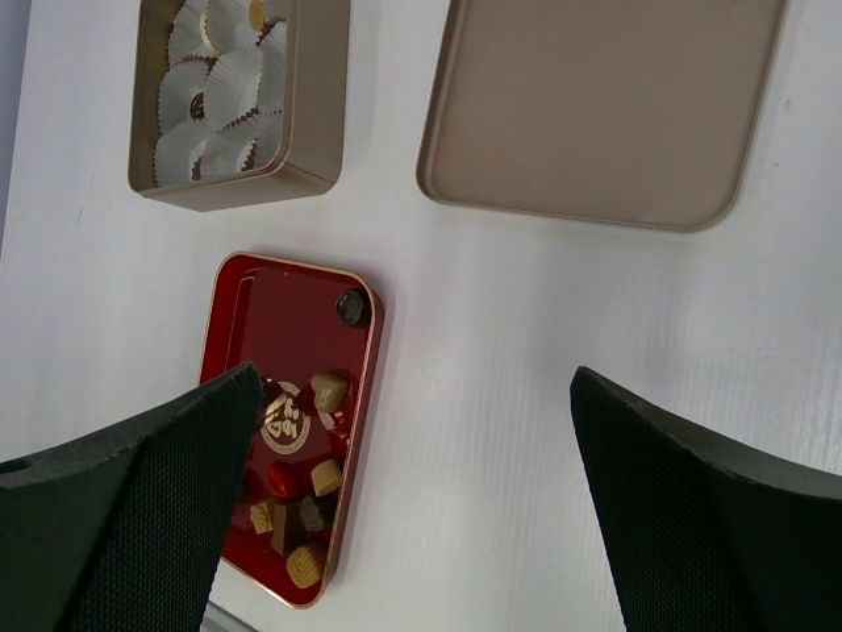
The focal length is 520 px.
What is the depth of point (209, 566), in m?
0.116
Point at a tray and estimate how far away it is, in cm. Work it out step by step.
Pixel: (607, 111)
Endpoints: (434, 86), (755, 116)
Span in the image = sqrt((755 - 434)^2 + (116 - 86)^2) = 322 px
Physical span ≈ 19.1 cm
Depth = focal length * physical span / span in the image = 520 * 19.1 / 322 = 30.8 cm
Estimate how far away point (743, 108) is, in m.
0.255
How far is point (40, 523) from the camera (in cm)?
6.5
